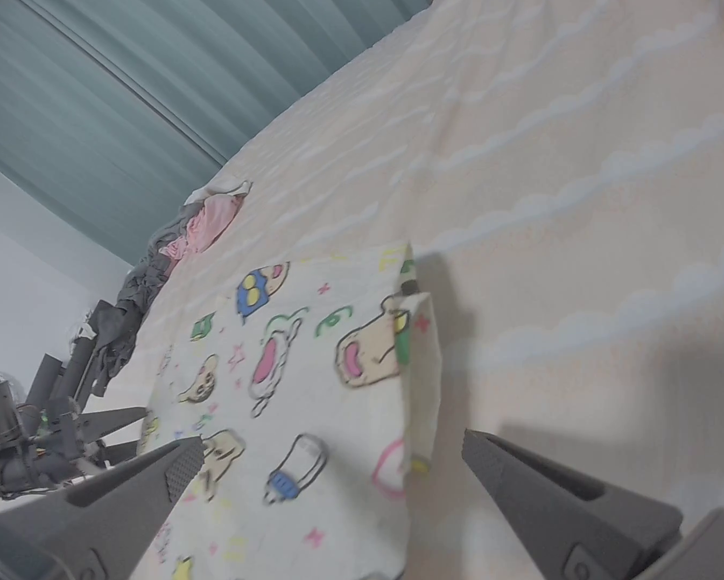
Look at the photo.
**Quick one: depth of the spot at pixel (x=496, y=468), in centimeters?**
7.3 cm.

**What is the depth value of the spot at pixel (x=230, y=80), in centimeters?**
109.8 cm.

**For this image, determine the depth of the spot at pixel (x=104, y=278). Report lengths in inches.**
72.9 in.

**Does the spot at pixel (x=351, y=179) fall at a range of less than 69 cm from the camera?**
Yes.

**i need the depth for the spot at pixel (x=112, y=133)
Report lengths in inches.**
46.1 in.

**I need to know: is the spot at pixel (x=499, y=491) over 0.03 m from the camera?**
Yes.

